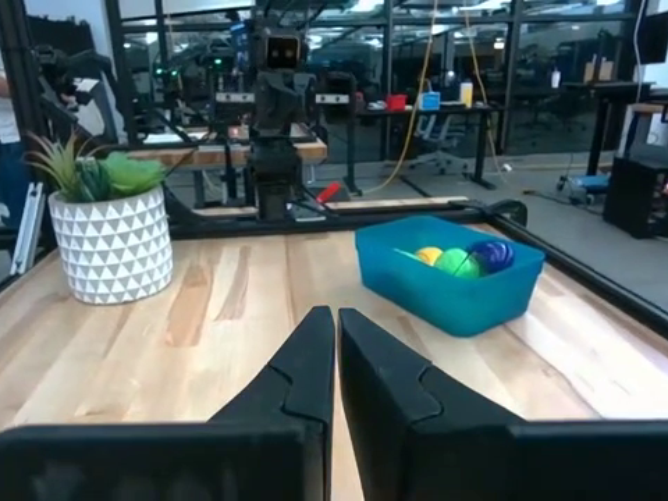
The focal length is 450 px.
What's the distance to point <297, 256> from the camera position?
[a] 66 cm
[b] 37 cm
=> a
What's the distance to point <262, 81> from the camera position?
[a] 54 cm
[b] 28 cm
=> a
What's the distance to point <649, 362> from the camera position?
[a] 6 cm
[b] 21 cm
[c] 11 cm
[d] 42 cm
=> d
What's the distance to point <636, 57> from the camera position?
[a] 660 cm
[b] 373 cm
=> b
